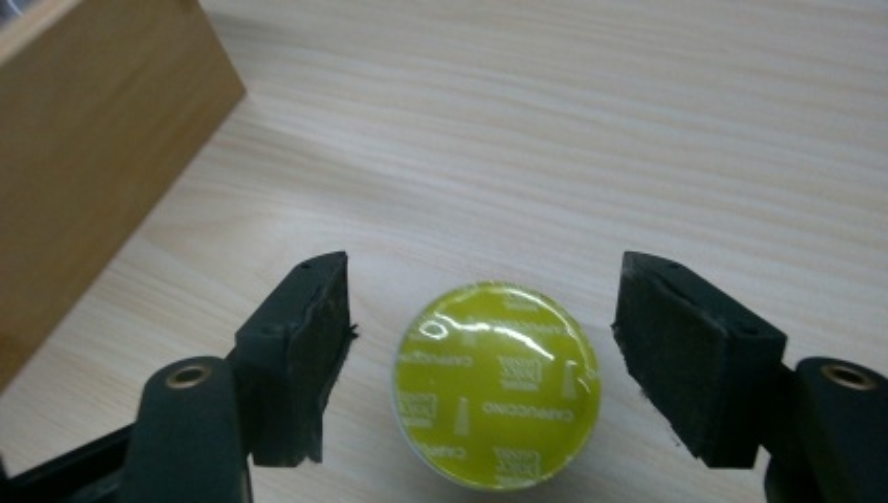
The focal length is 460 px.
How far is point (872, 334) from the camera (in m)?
0.149
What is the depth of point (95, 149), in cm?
16.4
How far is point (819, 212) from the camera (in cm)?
17.3
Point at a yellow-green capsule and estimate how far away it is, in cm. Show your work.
Location: (499, 384)
Edge pixels: (394, 385), (600, 385)
Apparent size = 600 − 394 = 206 px
Physical size ≈ 5.2 cm
Distance = focal length × physical size ÷ apparent size = 460 × 5.2 ÷ 206 = 11.6 cm
